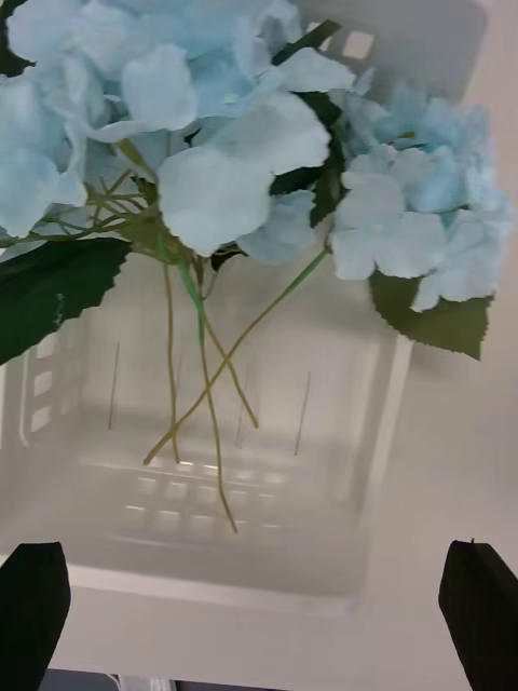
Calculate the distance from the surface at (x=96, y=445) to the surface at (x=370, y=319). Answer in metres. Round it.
~0.25 m.
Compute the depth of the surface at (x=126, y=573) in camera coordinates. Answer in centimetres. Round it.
~27 cm.
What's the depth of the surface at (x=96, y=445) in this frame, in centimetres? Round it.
~35 cm.
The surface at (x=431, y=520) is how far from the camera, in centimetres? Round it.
~38 cm.
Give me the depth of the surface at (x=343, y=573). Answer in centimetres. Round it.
~29 cm.
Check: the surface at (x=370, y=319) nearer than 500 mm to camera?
Yep.
